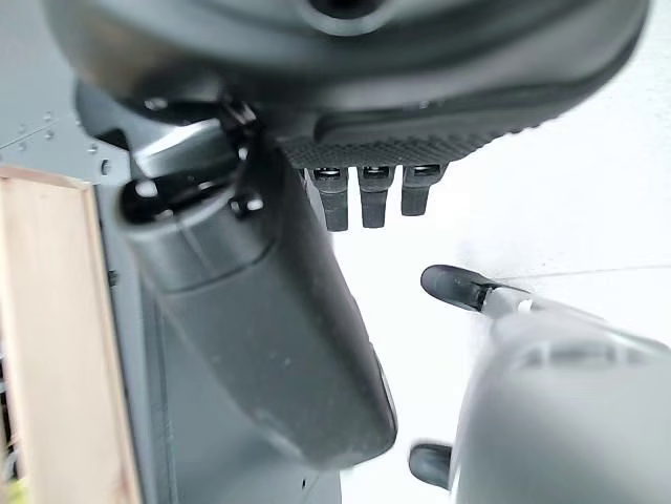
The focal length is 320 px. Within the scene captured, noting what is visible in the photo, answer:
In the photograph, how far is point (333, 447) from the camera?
3.30 inches

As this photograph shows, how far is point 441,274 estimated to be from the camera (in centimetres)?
53.6

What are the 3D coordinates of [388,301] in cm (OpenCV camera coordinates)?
(9.8, 7.5, 58.0)

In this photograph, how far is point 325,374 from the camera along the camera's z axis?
73 mm

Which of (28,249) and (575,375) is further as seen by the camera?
(28,249)

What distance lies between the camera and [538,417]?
0.13 meters

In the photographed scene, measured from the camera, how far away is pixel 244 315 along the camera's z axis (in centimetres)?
6.2

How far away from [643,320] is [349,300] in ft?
1.91

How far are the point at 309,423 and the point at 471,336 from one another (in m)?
0.52

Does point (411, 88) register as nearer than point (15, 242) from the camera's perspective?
Yes

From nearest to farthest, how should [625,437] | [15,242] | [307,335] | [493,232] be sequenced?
[307,335] < [625,437] < [15,242] < [493,232]

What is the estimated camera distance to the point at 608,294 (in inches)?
18.41

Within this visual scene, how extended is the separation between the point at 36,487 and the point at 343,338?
262 millimetres

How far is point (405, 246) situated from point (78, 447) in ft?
1.61

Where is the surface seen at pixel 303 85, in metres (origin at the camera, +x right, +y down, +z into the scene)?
(-0.005, -0.029, 0.053)

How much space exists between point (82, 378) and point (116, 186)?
0.15 meters

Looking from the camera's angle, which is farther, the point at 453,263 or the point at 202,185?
the point at 453,263

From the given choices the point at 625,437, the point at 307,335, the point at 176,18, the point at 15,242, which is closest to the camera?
the point at 176,18

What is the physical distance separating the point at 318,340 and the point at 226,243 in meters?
0.03

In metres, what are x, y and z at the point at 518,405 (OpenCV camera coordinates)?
(0.078, 0.062, 0.135)

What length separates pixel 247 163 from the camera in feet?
0.18

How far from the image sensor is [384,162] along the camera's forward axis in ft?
0.28

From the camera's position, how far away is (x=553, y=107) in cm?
6.2
